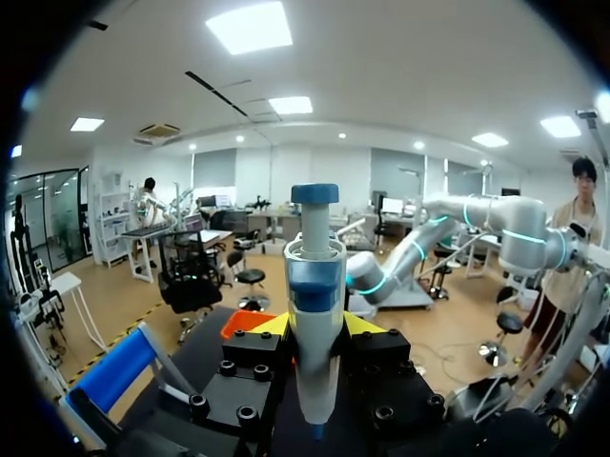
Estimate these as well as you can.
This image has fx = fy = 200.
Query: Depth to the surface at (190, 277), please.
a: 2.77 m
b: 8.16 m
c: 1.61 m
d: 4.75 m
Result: c: 1.61 m
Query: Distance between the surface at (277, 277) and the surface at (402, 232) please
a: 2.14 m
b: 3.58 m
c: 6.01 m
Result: b: 3.58 m
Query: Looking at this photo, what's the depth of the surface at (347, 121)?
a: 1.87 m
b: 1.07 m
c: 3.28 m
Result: c: 3.28 m
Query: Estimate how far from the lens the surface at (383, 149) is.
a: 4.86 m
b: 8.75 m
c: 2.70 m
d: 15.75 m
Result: a: 4.86 m
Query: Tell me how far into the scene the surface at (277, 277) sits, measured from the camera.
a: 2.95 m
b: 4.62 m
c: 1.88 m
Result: a: 2.95 m
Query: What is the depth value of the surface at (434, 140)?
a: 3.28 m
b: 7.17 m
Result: a: 3.28 m
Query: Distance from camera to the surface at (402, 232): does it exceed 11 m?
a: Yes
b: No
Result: b: No
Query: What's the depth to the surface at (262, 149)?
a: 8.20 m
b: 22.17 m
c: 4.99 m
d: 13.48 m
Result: c: 4.99 m
